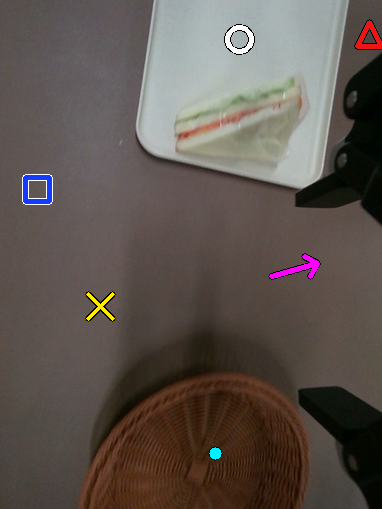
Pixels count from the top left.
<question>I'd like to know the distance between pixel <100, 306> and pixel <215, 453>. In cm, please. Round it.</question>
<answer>About 25cm.</answer>
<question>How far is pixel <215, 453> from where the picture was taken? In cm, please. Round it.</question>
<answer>About 41cm.</answer>
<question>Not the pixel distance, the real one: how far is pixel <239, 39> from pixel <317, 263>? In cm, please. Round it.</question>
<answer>About 33cm.</answer>
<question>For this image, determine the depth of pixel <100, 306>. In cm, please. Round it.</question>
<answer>About 38cm.</answer>
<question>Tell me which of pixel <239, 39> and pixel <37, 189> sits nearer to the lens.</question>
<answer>Pixel <37, 189>.</answer>
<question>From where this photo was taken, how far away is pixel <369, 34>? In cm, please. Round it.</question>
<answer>About 46cm.</answer>
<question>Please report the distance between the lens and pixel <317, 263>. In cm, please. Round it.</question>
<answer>About 46cm.</answer>
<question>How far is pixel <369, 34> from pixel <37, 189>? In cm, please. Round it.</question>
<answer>About 51cm.</answer>
